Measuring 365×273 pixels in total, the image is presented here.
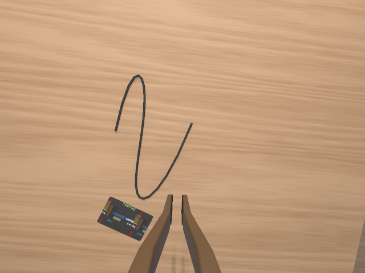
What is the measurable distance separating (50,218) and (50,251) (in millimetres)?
63

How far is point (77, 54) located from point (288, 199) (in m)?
0.44

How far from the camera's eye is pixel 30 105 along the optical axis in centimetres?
24.8

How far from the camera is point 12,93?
0.24 meters

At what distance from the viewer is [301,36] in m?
0.26

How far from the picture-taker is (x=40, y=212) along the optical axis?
266 millimetres

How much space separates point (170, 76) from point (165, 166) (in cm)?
15.4

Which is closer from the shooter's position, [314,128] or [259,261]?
[314,128]

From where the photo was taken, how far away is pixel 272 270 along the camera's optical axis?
29.6 centimetres

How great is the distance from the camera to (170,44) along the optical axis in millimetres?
248

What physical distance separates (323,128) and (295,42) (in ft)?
0.52

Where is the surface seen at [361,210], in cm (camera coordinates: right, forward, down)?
(34.4, 29.2, 14.2)

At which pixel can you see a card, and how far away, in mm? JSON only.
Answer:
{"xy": [125, 218], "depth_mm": 272}

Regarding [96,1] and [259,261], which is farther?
[259,261]

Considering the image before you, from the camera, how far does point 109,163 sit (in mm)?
262

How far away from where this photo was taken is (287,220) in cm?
28.7

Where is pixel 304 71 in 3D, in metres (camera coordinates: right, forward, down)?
(0.210, 0.261, -0.112)
